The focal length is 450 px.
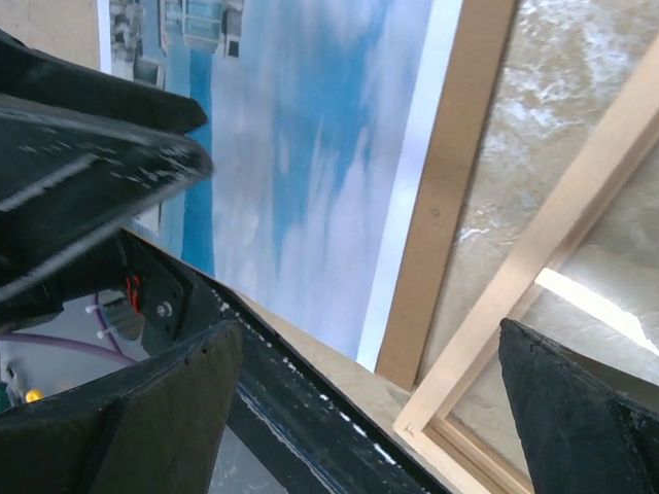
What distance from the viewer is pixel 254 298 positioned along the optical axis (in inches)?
12.93

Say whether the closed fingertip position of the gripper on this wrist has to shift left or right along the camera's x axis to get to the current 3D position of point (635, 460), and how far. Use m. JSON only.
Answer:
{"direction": "right", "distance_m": 0.036}

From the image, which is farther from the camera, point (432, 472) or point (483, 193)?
point (432, 472)

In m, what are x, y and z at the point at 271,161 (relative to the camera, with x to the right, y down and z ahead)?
(-0.036, -0.054, 0.288)

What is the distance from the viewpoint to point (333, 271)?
10.92 inches

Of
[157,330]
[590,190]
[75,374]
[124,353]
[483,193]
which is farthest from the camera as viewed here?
[75,374]

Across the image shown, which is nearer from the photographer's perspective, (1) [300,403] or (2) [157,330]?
(1) [300,403]

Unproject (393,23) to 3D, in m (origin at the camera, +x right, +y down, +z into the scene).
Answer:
(0.032, -0.109, 0.216)

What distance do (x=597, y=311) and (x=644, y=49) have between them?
10.8cm

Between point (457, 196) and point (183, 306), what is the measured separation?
0.887ft

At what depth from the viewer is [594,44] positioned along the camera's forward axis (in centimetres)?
16.7

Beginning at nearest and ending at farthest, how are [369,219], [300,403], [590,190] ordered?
[590,190]
[369,219]
[300,403]

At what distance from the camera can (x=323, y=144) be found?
0.852 ft

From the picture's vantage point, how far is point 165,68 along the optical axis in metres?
0.332

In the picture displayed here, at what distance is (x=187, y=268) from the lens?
38.9 cm

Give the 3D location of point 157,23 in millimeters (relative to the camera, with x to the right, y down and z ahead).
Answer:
(-120, -157, 326)

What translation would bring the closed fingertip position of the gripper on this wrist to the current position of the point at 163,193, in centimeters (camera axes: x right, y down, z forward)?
(-7.2, -4.7, 2.0)

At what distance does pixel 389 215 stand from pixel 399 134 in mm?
44

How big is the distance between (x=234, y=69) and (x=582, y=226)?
0.225 meters

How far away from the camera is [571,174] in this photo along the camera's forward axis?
0.544 ft

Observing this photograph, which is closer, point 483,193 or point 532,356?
point 532,356

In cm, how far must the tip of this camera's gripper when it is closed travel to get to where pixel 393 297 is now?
11.0

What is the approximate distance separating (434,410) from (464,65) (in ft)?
0.570

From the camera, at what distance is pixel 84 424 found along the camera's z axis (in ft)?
0.235

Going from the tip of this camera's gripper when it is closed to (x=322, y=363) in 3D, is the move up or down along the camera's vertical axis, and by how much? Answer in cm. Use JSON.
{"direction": "down", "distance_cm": 5.2}

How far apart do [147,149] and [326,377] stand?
203 millimetres

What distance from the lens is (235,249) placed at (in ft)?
1.084
